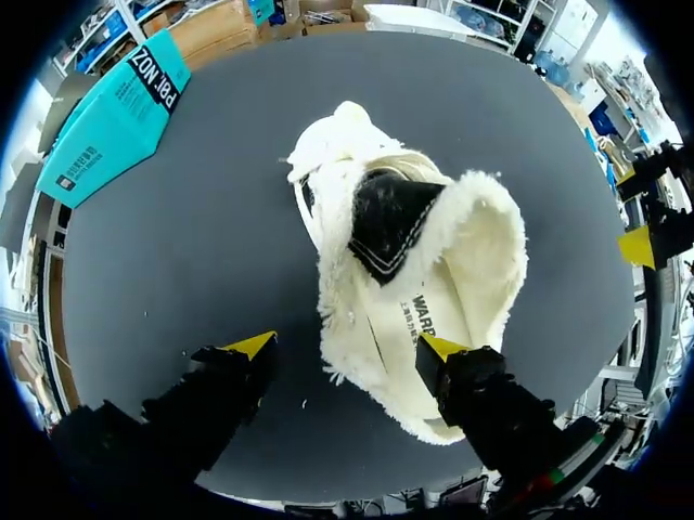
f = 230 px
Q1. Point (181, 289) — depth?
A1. It's about 17.5 cm away.

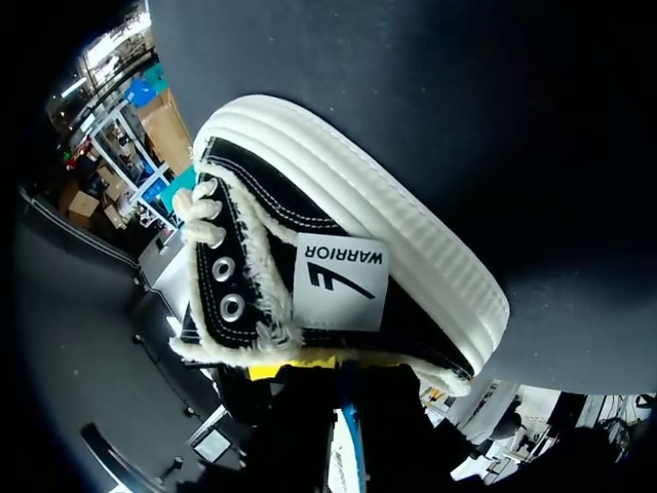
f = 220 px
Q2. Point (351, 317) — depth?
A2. It's about 7.7 cm away.

